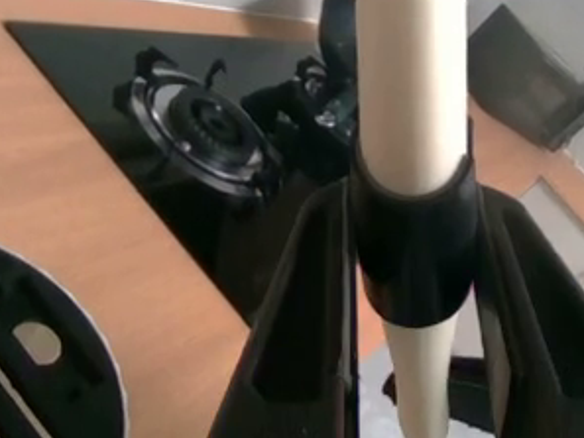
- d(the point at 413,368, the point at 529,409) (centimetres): 4.6
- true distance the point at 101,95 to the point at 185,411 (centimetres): 33.9
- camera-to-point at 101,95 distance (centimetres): 65.9
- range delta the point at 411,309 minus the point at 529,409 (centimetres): 3.3
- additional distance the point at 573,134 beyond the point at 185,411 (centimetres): 109.8
